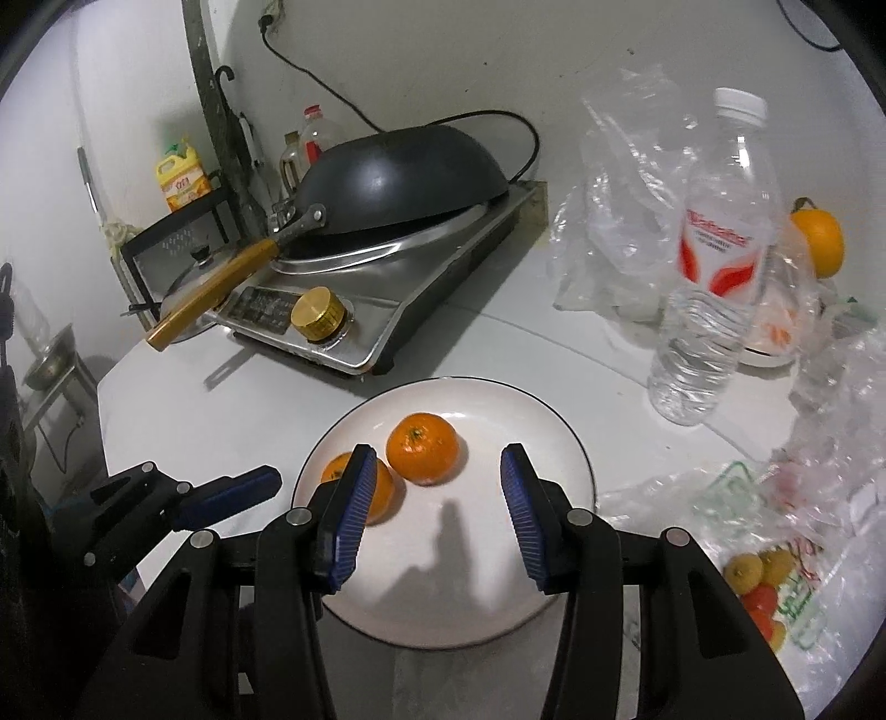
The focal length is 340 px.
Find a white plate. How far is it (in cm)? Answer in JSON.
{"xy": [438, 576], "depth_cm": 16.0}
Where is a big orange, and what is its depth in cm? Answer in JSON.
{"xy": [422, 446], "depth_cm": 18.7}
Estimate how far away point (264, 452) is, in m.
0.259
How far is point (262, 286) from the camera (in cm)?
32.8
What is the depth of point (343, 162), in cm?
33.1
